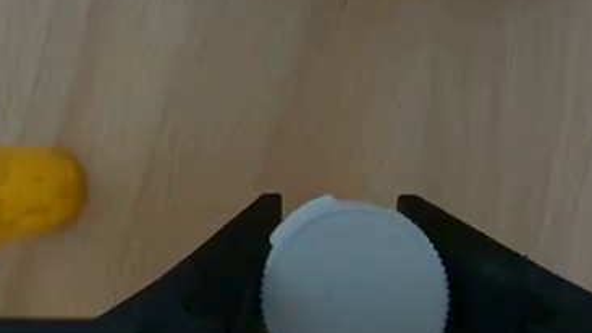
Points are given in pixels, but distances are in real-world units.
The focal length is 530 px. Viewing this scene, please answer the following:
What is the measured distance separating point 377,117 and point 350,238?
6.7cm

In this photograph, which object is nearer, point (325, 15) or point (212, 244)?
point (212, 244)

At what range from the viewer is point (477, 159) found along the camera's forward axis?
132mm

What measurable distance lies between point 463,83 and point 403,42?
1.8 centimetres

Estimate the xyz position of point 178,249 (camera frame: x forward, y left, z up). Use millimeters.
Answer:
(137, 30, -21)

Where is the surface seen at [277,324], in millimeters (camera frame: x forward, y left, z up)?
(72, 2, -21)

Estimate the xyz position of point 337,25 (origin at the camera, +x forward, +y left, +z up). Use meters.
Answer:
(0.132, -0.011, 0.036)

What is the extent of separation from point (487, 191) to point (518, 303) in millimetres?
72

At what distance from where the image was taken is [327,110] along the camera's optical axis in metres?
0.133

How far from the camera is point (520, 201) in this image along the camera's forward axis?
13.2 cm

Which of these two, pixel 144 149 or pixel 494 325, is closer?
pixel 494 325

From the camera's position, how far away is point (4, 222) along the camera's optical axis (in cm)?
10.5

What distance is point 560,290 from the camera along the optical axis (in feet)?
0.222

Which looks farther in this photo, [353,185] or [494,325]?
[353,185]

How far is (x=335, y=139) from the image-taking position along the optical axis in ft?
0.439

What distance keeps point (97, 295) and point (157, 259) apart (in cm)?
1.8

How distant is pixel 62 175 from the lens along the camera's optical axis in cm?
12.7

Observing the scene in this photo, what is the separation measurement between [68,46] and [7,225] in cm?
5.2

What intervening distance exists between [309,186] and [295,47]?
0.117 ft

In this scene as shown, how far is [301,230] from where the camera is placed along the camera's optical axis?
0.234 feet

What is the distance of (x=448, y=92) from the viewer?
132 mm
